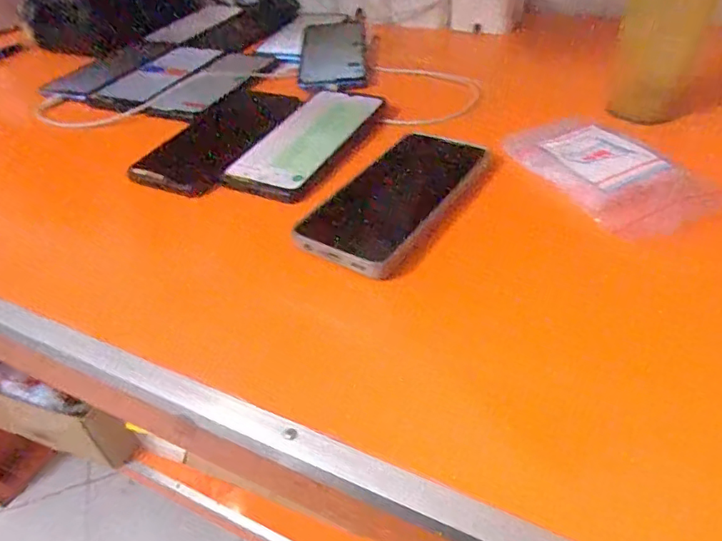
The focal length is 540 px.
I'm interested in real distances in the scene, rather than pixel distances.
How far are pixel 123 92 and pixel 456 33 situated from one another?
1.385 feet

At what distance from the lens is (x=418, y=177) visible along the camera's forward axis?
0.452m

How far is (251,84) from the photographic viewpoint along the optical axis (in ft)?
1.895

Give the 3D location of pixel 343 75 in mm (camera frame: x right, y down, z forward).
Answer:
(-18, -210, 579)

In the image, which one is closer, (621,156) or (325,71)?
(621,156)

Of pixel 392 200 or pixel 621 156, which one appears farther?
pixel 392 200

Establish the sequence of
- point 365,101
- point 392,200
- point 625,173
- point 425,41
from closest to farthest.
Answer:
point 625,173
point 392,200
point 365,101
point 425,41

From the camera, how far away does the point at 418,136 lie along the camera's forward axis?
1.452ft

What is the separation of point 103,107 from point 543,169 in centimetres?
50.8

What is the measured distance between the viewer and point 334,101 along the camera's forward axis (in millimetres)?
511

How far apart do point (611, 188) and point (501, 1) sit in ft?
1.444

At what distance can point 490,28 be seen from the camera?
0.706 metres

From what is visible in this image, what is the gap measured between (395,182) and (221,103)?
0.768 ft

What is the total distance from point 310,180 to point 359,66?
0.234 metres

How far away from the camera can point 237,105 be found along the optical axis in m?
0.573

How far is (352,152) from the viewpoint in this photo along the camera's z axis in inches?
18.20

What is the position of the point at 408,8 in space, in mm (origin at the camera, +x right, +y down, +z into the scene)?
(63, -344, 705)

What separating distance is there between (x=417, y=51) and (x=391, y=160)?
301mm

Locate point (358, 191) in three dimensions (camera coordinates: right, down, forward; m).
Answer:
(-0.002, -0.063, 0.426)

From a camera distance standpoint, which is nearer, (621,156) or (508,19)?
(621,156)

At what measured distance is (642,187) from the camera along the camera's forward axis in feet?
1.251

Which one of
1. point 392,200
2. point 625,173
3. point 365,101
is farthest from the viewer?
point 365,101

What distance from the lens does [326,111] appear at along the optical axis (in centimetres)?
50.1
